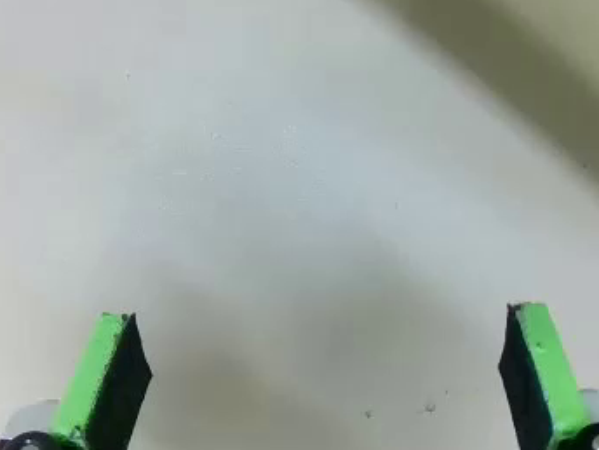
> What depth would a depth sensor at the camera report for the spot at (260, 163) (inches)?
I'd say 10 inches.
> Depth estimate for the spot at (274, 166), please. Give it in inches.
It's roughly 10 inches from the lens.
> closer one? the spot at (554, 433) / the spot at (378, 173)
The nearer one is the spot at (554, 433).
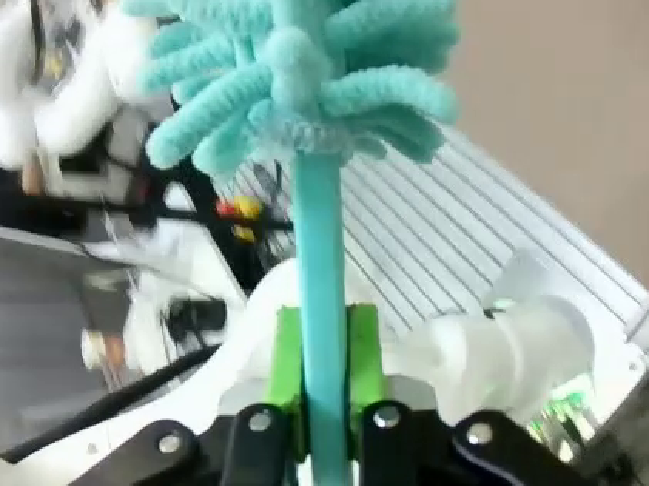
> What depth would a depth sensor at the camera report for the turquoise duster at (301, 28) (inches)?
I'd say 4 inches.
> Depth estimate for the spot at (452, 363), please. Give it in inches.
It's roughly 19 inches from the lens.
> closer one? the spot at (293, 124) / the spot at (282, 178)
The nearer one is the spot at (293, 124).
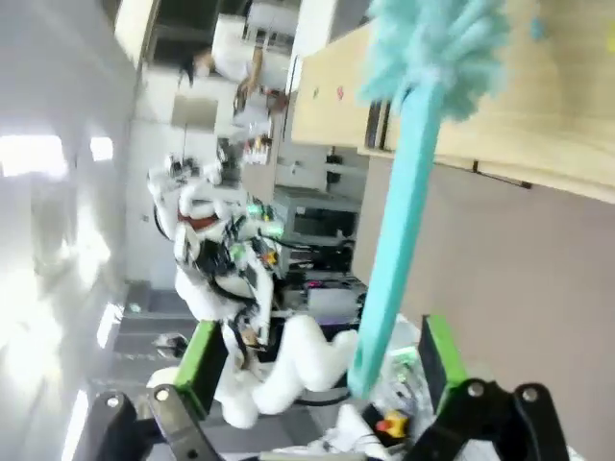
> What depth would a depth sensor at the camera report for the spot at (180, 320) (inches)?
I'd say 209 inches.
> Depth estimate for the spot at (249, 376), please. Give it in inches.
It's roughly 44 inches from the lens.
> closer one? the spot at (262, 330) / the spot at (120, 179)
The nearer one is the spot at (262, 330).
